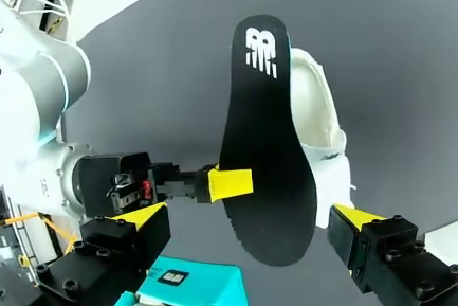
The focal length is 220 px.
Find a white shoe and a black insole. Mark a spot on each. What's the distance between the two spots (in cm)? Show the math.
White shoe: pixel (321, 133), depth: about 31.3 cm
Black insole: pixel (271, 218), depth: about 19.5 cm
Gap across the image: about 11.1 cm
Depth gap = 31.3 - 19.5 = 11.8 cm
Total distance = sqrt(gap across the image^2 + depth gap^2) = sqrt(11.1^2 + 11.8^2) = 16.2 cm
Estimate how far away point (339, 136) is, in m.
0.264
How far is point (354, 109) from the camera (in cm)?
36.8
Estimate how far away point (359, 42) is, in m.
0.365
